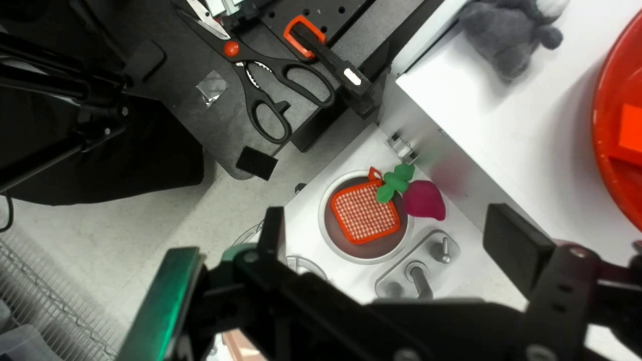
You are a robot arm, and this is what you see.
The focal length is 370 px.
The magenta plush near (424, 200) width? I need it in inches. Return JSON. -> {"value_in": 2.6}
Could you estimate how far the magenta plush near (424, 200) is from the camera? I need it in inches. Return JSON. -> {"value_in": 23.3}
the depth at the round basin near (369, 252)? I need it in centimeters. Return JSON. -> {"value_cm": 63.5}
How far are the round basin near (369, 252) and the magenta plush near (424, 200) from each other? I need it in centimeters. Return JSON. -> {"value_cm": 13.1}
